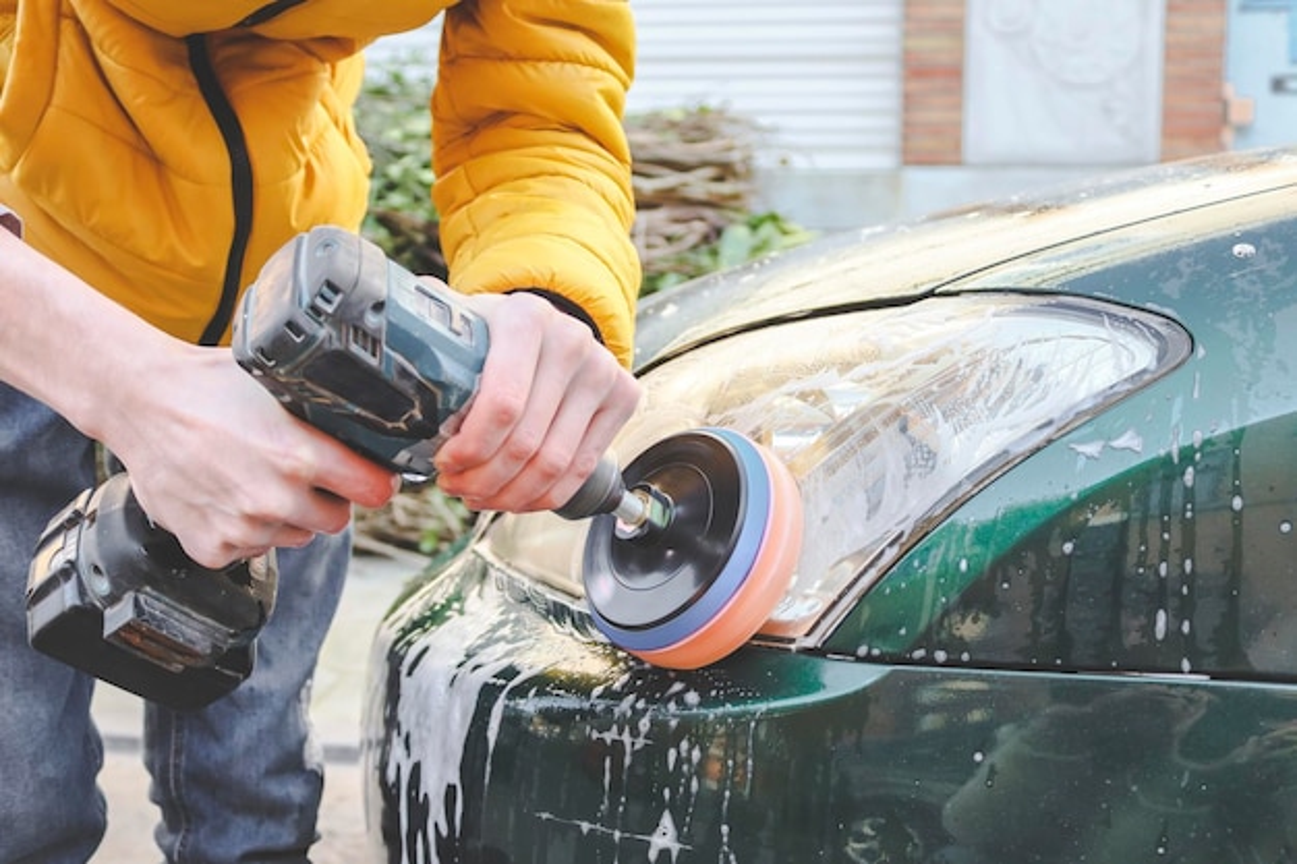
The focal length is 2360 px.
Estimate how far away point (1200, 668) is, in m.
1.085
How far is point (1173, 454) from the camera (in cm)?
110.2
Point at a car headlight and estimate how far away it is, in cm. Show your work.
Pixel: (875, 425)
Opposite edges: (483, 550), (1173, 326)
Span in the image = √((1173 − 483)² + (550 − 326)²) = 725 px
Actual span ≈ 36.7 cm
Depth = focal length × actual span ÷ span in the image = 2360 × 36.7 ÷ 725 = 119.5 cm
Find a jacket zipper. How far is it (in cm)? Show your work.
Pixel: (235, 183)
Opposite edges: (202, 34), (218, 340)
Span in the image = √((218 − 202)² + (340 − 34)²) = 306 px
Actual span ≈ 16.6 cm
Depth = focal length × actual span ÷ span in the image = 2360 × 16.6 ÷ 306 = 128.0 cm
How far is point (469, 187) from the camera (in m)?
1.361
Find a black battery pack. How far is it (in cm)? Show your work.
Pixel: (143, 603)
Opposite edges: (38, 548), (253, 661)
Span in the image = √((253 − 38)² + (661 − 548)²) = 243 px
Actual span ≈ 12.3 cm
Depth = focal length × actual span ÷ span in the image = 2360 × 12.3 ÷ 243 = 119.5 cm
